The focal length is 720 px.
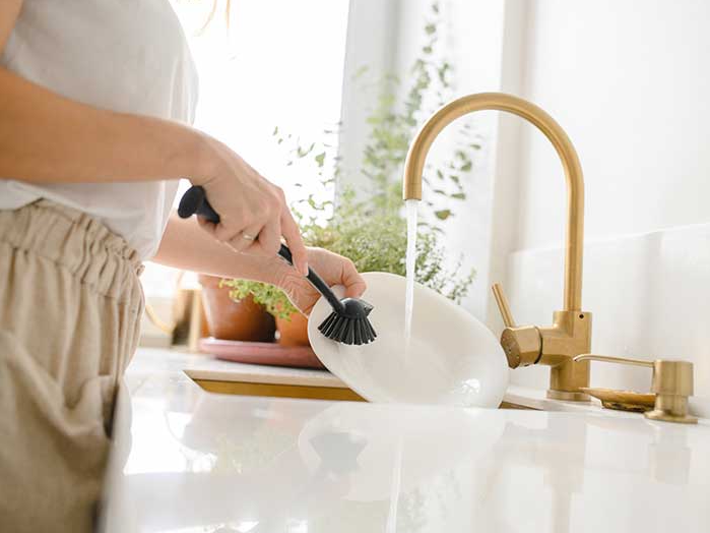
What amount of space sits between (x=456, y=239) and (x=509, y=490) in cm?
111

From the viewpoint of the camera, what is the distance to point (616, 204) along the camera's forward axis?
103cm

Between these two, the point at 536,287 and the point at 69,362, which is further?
the point at 536,287

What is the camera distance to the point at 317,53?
187 cm

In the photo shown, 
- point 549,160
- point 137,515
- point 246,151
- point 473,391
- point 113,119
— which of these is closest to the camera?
point 137,515

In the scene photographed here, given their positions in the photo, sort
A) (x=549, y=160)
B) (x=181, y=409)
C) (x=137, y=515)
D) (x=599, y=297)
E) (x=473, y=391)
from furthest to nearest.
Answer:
1. (x=549, y=160)
2. (x=599, y=297)
3. (x=473, y=391)
4. (x=181, y=409)
5. (x=137, y=515)

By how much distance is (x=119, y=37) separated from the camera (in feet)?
1.54

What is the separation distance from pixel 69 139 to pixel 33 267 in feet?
0.26

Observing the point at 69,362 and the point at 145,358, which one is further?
the point at 145,358

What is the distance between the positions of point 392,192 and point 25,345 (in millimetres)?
1214

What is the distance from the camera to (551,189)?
3.95ft

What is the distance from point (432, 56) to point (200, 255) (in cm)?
111

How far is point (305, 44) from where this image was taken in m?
1.85

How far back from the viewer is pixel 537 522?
0.32 m

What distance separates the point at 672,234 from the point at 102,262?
70 centimetres

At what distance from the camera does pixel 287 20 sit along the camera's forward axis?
185cm

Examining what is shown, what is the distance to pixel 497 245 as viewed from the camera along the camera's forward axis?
1.30 metres

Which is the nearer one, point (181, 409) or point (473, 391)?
point (181, 409)

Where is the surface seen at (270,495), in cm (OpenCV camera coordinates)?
(-4, 10, 33)

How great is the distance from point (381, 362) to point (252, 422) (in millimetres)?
411

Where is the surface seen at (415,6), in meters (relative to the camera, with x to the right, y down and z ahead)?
(0.16, -0.66, 1.84)

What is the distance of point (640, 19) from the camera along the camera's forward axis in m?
1.01

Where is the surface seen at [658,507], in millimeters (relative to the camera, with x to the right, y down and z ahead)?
(150, 119, 358)
